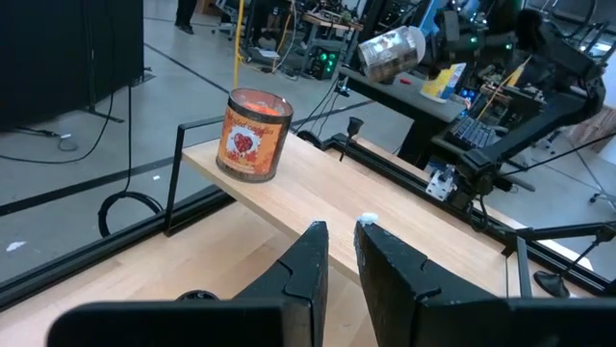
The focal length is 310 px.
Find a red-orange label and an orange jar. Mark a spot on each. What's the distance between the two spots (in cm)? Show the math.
Red-orange label: at (248, 139), depth: about 34.3 cm
Orange jar: at (260, 112), depth: about 32.9 cm
Offset in the image plane: about 3.1 cm
Depth offset = 34.3 - 32.9 = 1.4 cm
Straight-line distance = sqrt(offset in the image plane^2 + depth offset^2) = sqrt(3.1^2 + 1.4^2) = 3.4 cm
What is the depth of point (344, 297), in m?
0.46
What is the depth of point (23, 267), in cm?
120.4
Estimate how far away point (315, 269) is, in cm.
7.0
